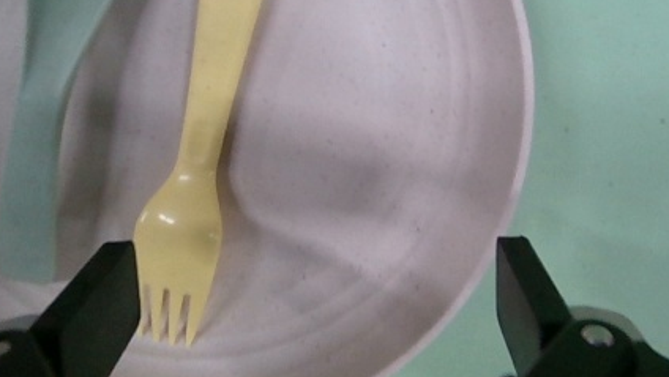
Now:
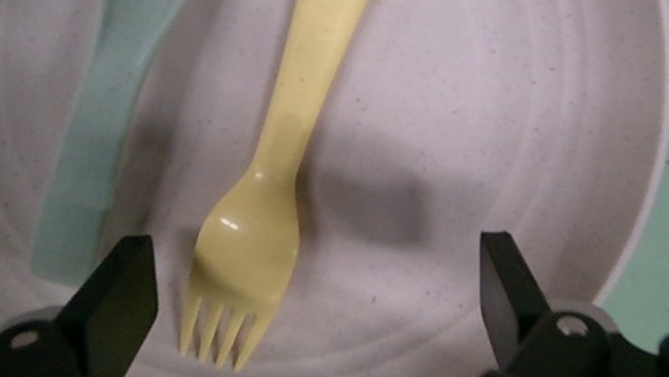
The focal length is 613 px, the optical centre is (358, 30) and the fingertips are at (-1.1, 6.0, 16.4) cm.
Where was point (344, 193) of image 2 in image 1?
[264, 183]
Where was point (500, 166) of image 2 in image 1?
[404, 147]
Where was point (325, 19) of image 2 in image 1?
[223, 34]
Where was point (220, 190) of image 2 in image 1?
[151, 189]
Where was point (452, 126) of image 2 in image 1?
[354, 116]
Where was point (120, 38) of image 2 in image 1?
[43, 69]
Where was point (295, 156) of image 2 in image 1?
[212, 156]
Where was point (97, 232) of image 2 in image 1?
[45, 235]
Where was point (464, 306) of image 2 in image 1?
[383, 276]
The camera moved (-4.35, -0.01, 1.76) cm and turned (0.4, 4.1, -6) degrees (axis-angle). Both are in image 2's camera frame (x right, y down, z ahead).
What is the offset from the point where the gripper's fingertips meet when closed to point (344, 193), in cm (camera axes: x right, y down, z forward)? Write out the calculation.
Match in image 1: (264, 183)
Lens distortion: small
Corrected for the turn = (264, 183) rotated by (-0.4, -4.1, 6) degrees = (202, 177)
Disparity in x = 202 - 344 = -142 px
Pixels from centre = 202 - 358 = -156 px
Depth = (focal length × move right - pixels from centre × move ahead) / disparity = (613 × (-4.35) - (-156) × 1.76) / (-142) = (-2666.55 - (-274.56)) / (-142) = -2391.99 / (-142) = 16.8 cm
Right of the camera = (x - centre x) × depth / focal length = (344 - 358) × 16.8 / 613 = -0.4 cm
Down from the camera = (y - centre y) × depth / focal length = (193 - 30) × 16.8 / 613 = 4.5 cm
Offset = (right, down, depth) - fingertips = (-0.4, 4.5, 16.8) - (-1.1, 6.0, 16.4) = (0.7, -1.5, 0.4) cm
Between the fingers? maybe
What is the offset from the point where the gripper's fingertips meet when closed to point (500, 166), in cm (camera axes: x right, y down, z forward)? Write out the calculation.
Match in image 1: (404, 147)
Lens distortion: small
Corrected for the turn = (404, 147) rotated by (-0.4, -4.1, 6) degrees = (347, 153)
Disparity in x = 347 - 500 = -153 px
Pixels from centre = 347 - 358 = -11 px
Depth = (focal length × move right - pixels from centre × move ahead) / disparity = (613 × (-4.35) - (-11) × 1.76) / (-153) = (-2666.55 - (-19.36)) / (-153) = -2647.19 / (-153) = 17.3 cm
Right of the camera = (x - centre x) × depth / focal length = (500 - 358) × 17.3 / 613 = 4.0 cm
Down from the camera = (y - centre y) × depth / focal length = (166 - 30) × 17.3 / 613 = 3.8 cm
Offset = (right, down, depth) - fingertips = (4.0, 3.8, 17.3) - (-1.1, 6.0, 16.4) = (5.1, -2.2, 0.9) cm
Between the fingers? no
